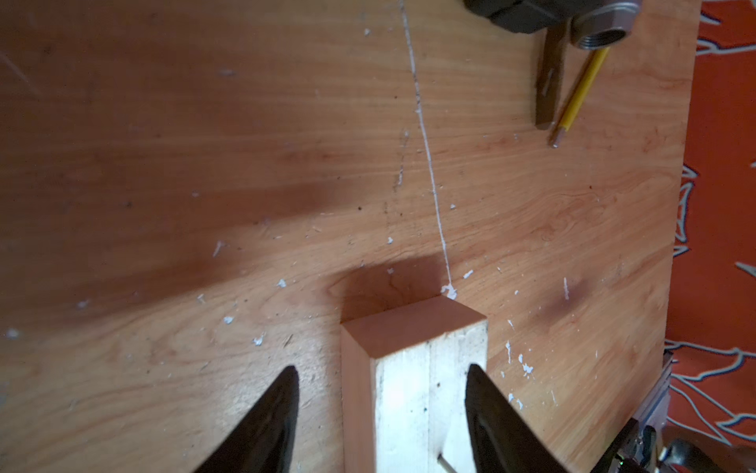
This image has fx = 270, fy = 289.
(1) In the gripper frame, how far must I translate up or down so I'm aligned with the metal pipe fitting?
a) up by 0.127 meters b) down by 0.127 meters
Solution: a
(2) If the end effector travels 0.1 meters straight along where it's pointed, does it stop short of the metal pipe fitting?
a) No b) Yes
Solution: b
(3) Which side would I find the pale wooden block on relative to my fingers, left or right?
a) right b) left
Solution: a
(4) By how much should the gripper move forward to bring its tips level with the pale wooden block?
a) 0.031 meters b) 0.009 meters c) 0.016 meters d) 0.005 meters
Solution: a
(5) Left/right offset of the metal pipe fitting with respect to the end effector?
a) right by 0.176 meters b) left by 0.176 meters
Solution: a
